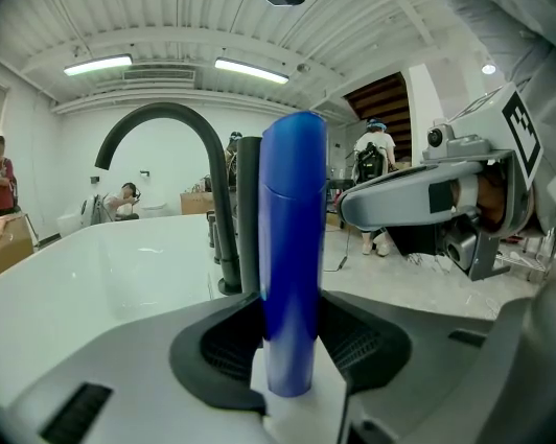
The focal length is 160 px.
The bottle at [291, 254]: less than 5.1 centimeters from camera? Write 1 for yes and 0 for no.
0
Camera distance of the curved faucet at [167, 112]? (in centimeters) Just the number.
17.4
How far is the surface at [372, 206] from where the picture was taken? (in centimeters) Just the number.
9.5
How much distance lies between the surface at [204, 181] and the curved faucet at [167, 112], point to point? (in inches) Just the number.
113.9
